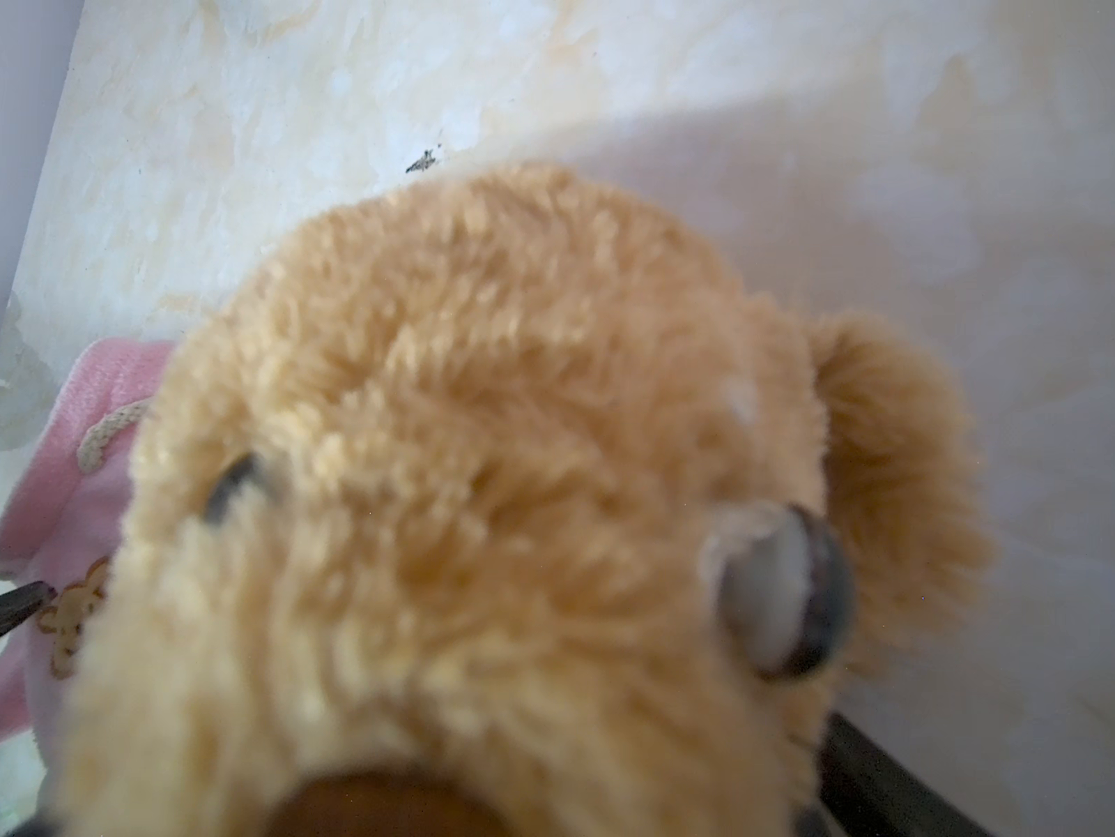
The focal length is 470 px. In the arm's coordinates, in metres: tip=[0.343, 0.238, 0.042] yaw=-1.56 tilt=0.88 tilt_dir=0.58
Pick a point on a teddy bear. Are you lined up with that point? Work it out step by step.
Teddy bear: pixel (51, 538)
Spot straight below the gripper: (550, 634)
Gap right in the image ≈ -0.181 m
Gap up in the image ≈ 0.021 m
Image right, in the arm's axes = (cos(yaw), sin(yaw)) = (cos(-1.56), sin(-1.56)) = (0.011, -1.000)
Image up, in the arm's axes = (-sin(yaw), cos(yaw)) = (1.000, 0.011)
Move = gap right * image right + gap up * image up = -0.181 * (0.011, -1.000) + 0.021 * (1.000, 0.011) = (0.019, 0.181) m
New position = tip + move = (0.343, 0.238) + (0.019, 0.181) = (0.362, 0.419) m
Distance to move = sqrt(0.019^2 + 0.181^2) = 0.182 m
Lined up (within 0.02 m)? 0.182 >= 0.02, so no
